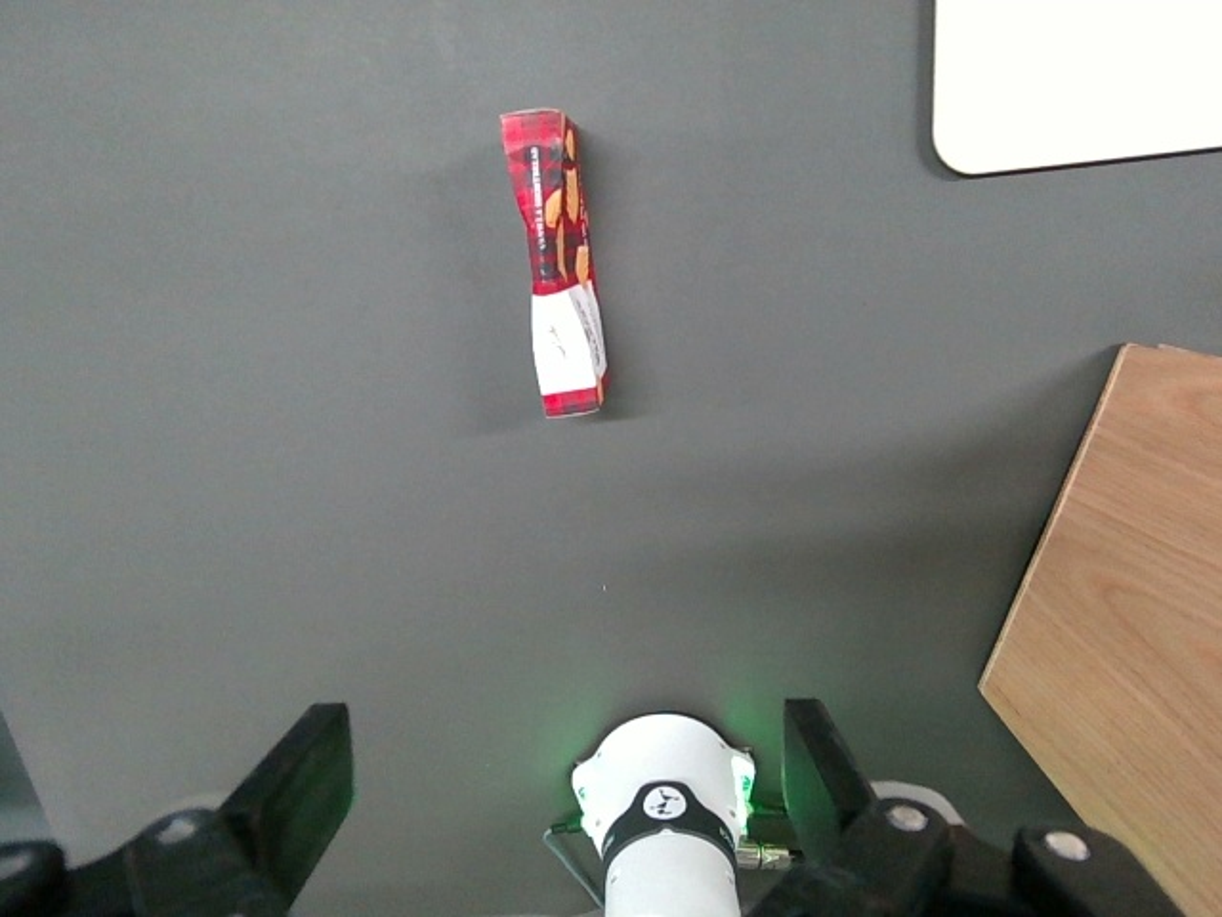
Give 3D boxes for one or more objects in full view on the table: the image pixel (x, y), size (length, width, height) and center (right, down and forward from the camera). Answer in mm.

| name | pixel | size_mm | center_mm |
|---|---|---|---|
| red snack packet | [541, 146] | [209, 50, 104] | [-37, -148, 572] |

